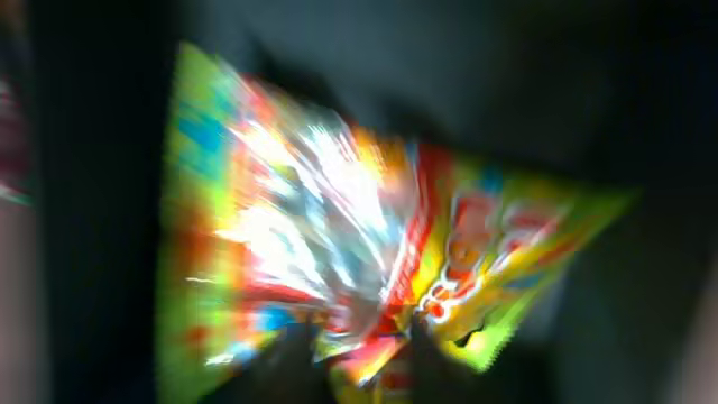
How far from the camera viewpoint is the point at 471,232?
0.14 meters

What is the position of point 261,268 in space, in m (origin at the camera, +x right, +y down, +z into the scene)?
(-0.041, 0.030, 0.161)

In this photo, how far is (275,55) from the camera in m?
0.17

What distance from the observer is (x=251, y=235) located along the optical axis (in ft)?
0.53

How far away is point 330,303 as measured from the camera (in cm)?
15.3

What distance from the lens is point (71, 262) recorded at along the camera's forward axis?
0.463 ft

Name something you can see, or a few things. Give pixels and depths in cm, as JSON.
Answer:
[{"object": "bright packet", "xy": [370, 225], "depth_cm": 14.9}]

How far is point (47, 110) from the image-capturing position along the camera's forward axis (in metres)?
0.12

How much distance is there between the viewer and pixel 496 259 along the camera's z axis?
138 mm

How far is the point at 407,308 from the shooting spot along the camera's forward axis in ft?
0.48

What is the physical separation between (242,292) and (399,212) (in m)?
0.08

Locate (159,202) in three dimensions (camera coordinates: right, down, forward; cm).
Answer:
(-9.2, 0.1, 17.1)

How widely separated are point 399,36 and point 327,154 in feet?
0.20

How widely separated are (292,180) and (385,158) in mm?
40

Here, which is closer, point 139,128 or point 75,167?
point 75,167

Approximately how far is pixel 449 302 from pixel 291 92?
116 millimetres

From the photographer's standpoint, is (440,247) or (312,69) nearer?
(440,247)
